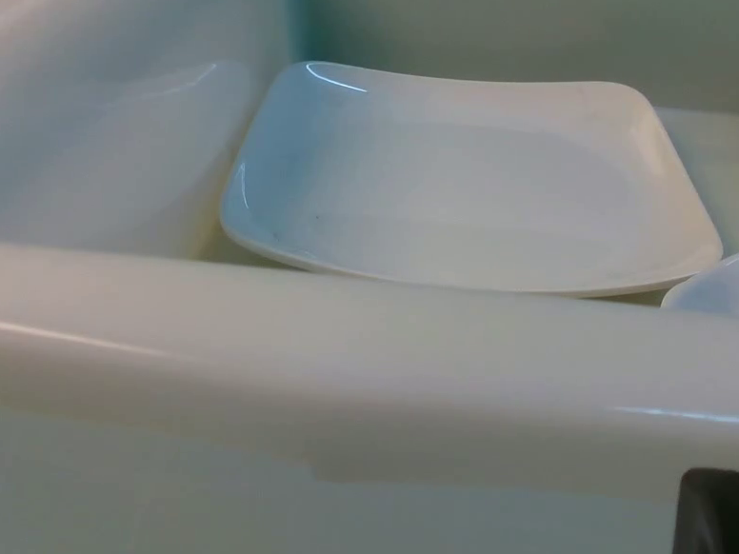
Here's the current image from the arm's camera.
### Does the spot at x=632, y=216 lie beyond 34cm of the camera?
yes

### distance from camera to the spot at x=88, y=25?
I'd estimate 28.7cm.

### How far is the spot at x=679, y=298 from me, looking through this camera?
About 32.9cm from the camera.

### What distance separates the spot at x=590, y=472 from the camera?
The spot at x=590, y=472 sits about 12.0cm away.

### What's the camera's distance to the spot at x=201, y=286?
14.1cm or so.

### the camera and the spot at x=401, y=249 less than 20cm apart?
no

